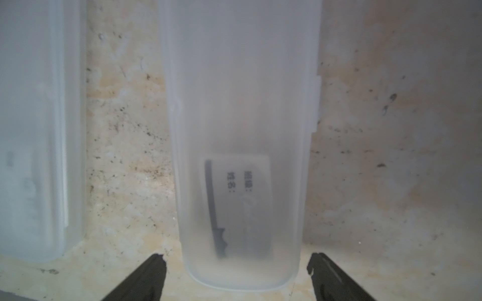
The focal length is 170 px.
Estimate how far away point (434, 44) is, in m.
0.086
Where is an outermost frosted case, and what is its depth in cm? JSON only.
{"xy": [226, 39], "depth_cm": 9.2}
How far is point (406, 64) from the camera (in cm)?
8.8
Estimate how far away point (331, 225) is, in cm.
11.1
